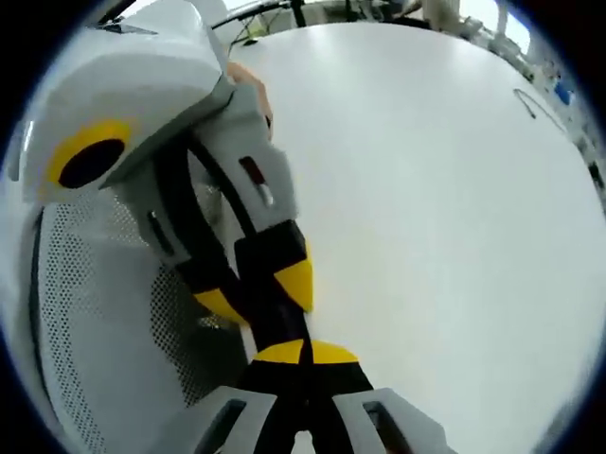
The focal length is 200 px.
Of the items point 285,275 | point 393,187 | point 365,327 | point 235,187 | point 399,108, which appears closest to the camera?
point 235,187

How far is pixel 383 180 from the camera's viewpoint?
0.503 feet

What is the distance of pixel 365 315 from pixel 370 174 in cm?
11.4

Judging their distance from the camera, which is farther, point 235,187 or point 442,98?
point 442,98

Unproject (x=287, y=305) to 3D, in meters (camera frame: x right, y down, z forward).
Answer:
(-0.011, 0.042, 0.126)

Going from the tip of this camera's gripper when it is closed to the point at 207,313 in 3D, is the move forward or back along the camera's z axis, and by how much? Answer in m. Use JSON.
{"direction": "forward", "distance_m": 0.031}

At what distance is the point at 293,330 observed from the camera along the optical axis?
121 mm

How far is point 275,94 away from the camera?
21.3 cm

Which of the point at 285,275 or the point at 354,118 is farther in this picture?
the point at 354,118

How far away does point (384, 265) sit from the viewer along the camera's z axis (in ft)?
0.45

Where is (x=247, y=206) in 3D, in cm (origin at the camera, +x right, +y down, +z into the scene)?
(-2.4, -1.5, 8.4)

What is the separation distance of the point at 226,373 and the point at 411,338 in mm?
156

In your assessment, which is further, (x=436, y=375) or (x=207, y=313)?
(x=207, y=313)

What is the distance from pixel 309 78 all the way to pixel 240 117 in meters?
0.24

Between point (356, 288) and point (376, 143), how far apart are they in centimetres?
13.3

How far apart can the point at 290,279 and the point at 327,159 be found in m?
0.12

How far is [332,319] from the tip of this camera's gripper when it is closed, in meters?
0.01

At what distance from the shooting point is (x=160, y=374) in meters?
0.12

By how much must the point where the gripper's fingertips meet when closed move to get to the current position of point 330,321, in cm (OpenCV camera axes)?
(0.8, 0.1, 0.6)

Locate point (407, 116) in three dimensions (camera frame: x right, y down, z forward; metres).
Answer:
(0.114, -0.138, 0.167)

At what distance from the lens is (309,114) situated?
0.19m

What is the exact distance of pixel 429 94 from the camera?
17.1 cm

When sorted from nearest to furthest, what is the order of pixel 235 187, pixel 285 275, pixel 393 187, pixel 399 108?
pixel 235 187 → pixel 285 275 → pixel 393 187 → pixel 399 108

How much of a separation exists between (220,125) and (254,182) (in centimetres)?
2.9

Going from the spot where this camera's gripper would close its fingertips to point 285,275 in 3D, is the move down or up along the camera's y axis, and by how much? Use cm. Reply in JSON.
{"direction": "up", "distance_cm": 3.8}

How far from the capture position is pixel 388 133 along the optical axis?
0.17 m

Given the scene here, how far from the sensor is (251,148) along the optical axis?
72 millimetres
